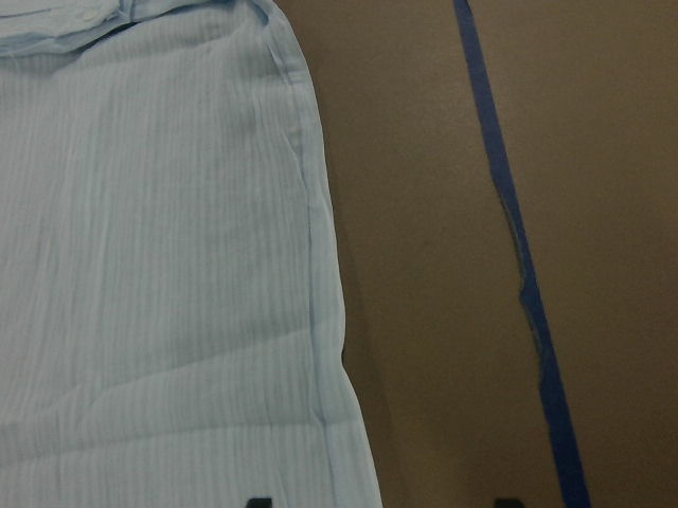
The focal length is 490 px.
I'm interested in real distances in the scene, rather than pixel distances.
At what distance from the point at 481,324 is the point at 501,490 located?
0.069m

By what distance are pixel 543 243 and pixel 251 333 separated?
0.148m

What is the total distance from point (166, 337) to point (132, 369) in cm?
2.3

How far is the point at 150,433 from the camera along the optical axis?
0.232 meters

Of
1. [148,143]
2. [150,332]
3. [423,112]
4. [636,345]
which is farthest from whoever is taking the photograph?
[148,143]

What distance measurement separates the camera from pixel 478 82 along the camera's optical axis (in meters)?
0.277

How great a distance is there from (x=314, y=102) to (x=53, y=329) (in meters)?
0.193

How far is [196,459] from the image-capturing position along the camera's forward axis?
223 mm

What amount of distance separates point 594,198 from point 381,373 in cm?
13.3

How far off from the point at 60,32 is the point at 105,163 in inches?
5.10

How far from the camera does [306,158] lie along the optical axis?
10.89 inches

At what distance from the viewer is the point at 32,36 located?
1.172 feet

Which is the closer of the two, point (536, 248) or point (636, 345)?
point (636, 345)

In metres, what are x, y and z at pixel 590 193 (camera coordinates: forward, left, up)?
(0.239, -0.122, 0.029)

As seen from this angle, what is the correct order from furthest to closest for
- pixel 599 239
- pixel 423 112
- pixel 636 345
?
pixel 423 112 → pixel 599 239 → pixel 636 345

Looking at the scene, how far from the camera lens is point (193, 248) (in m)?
0.268

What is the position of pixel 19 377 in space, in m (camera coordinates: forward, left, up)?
(0.255, 0.167, -0.065)

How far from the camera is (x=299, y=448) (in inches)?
8.54

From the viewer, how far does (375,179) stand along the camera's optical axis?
265 millimetres

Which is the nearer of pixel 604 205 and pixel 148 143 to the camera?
pixel 604 205

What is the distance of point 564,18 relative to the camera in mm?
283

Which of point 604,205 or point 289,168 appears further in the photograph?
point 289,168

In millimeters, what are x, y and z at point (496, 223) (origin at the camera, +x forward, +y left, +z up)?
(242, -77, 14)
